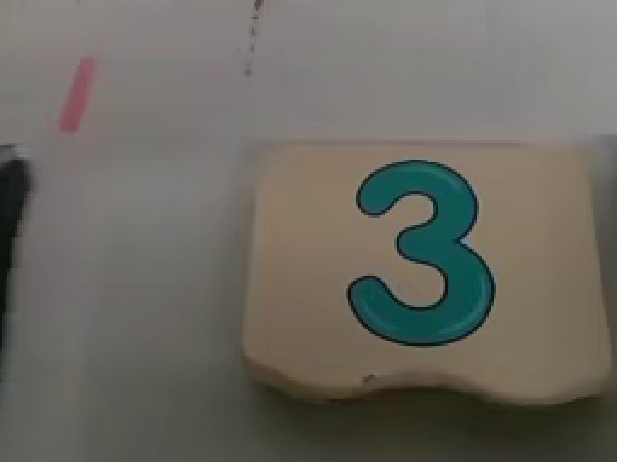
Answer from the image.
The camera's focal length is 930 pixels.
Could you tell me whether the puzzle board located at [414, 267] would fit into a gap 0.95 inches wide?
no
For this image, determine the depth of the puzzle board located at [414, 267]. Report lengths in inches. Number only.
3.9
